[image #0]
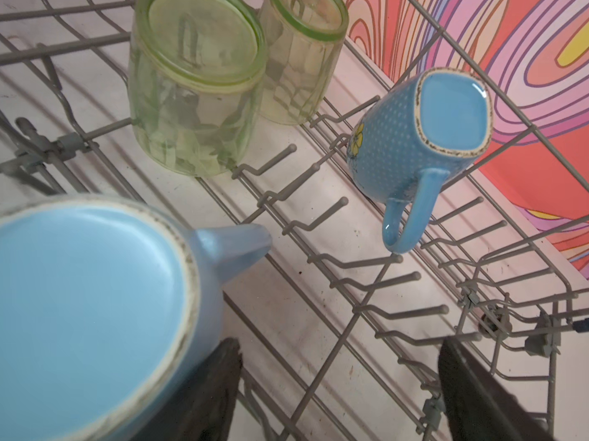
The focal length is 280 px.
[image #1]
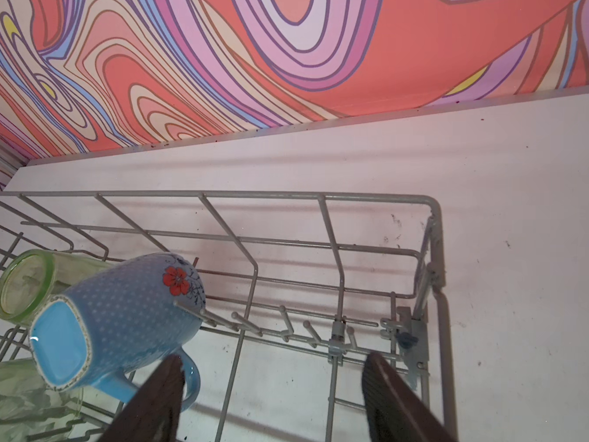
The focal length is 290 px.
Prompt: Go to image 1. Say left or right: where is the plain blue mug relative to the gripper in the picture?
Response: Left.

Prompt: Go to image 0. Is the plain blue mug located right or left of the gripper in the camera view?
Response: Right.

